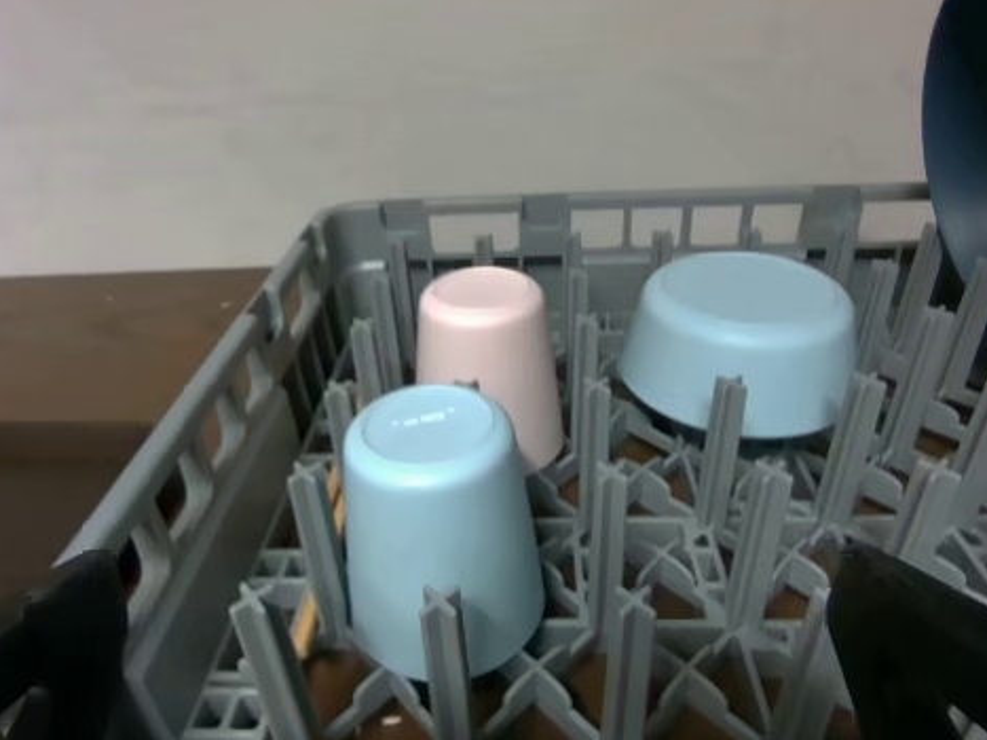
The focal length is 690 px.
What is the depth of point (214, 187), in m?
0.60
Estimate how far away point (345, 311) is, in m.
0.47
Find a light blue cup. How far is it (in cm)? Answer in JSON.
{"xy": [436, 531], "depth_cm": 21.2}
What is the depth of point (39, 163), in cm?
59.3
